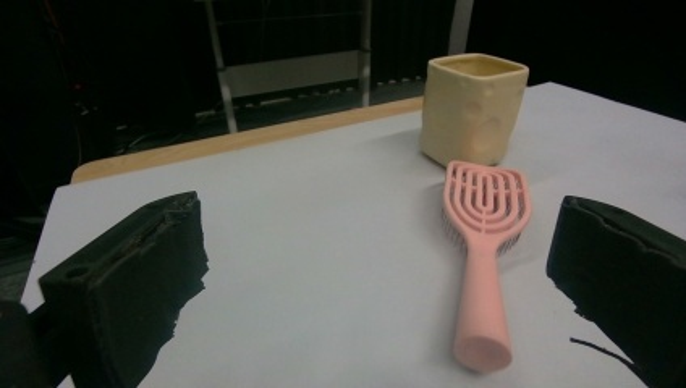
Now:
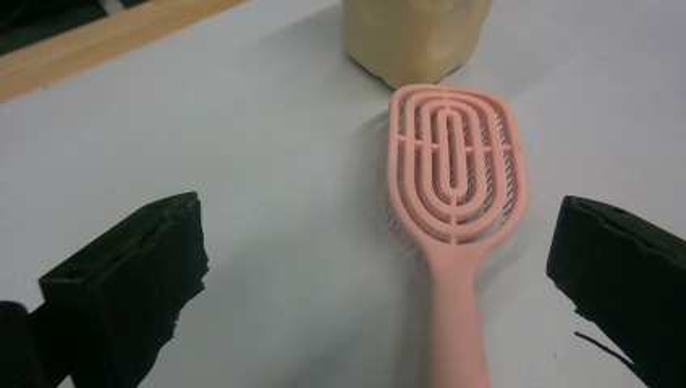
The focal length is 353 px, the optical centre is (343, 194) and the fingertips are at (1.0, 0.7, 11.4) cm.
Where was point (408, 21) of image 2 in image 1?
[461, 125]
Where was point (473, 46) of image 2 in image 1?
[504, 150]
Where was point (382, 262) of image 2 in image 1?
[436, 251]
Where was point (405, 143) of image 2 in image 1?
[455, 182]
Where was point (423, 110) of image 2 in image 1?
[468, 172]
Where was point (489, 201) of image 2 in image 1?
[506, 214]
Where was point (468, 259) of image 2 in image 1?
[492, 241]
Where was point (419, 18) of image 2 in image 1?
[467, 123]
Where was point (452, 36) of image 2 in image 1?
[488, 138]
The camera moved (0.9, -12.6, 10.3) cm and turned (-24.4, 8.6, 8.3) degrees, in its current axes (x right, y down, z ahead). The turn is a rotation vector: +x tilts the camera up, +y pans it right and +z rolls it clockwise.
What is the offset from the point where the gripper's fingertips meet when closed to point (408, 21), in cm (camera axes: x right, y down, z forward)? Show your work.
In image 1: (461, 125)
Lens distortion: small
Without the rotation = (461, 125) rotated by (24.4, -8.6, -8.3) degrees = (397, -67)
Shift in y = -67 - 21 = -88 px
Pixels from centre = -67 - 194 = -261 px
Depth = (focal length * move down - pixels from centre * move ahead) / shift = (353 * (-12.6) - (-261) * 10.3) / (-88) = (-4447.8 - (-2688.3)) / (-88) = -1759.5 / (-88) = 20.0 cm
Right of the camera = (x - centre x) * depth / focal length = (408 - 343) * 20.0 / 353 = 3.7 cm
Down from the camera = (y - centre y) * depth / focal length = (21 - 194) * 20.0 / 353 = -9.8 cm
Offset = (right, down, depth) - fingertips = (3.7, -9.8, 20.0) - (1.0, 0.7, 11.4) = (2.7, -10.5, 8.6) cm
Between the fingers? no
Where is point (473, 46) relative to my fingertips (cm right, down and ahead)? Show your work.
In image 1: (504, 150)
Lens distortion: small
Without the rotation = (504, 150) rotated by (24.4, -8.6, -8.3) degrees = (444, -37)
Shift in y = -37 - 46 = -83 px
Pixels from centre = -37 - 194 = -231 px
Depth = (focal length * move down - pixels from centre * move ahead) / shift = (353 * (-12.6) - (-231) * 10.3) / (-83) = (-4447.8 - (-2379.3)) / (-83) = -2068.5 / (-83) = 24.9 cm
Right of the camera: about 9.3 cm
Down from the camera: about -10.6 cm
Offset = (right, down, depth) - fingertips = (9.3, -10.6, 24.9) - (1.0, 0.7, 11.4) = (8.3, -11.3, 13.5) cm
Between the fingers? no
